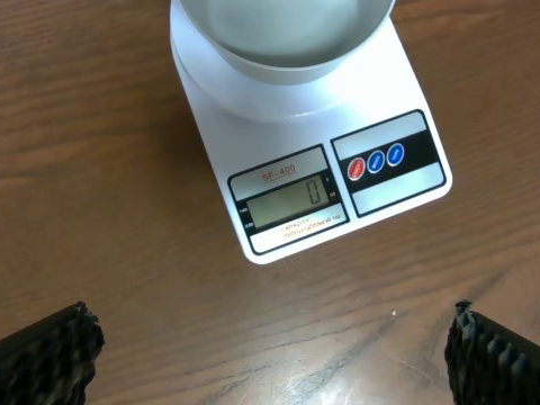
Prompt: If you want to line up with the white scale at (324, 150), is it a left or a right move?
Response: Right, judging by the image.

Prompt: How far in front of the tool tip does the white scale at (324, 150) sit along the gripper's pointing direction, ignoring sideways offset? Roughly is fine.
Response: 0.16 m in the pointing direction.

